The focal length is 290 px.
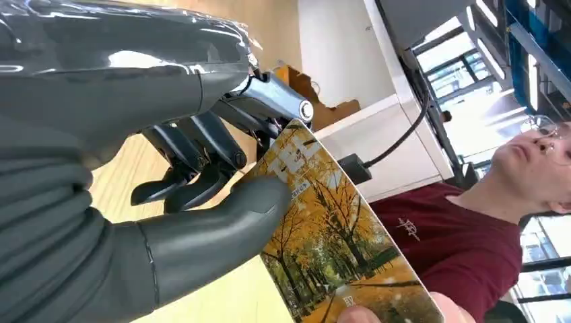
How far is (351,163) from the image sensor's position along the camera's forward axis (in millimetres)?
311

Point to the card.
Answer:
(330, 248)
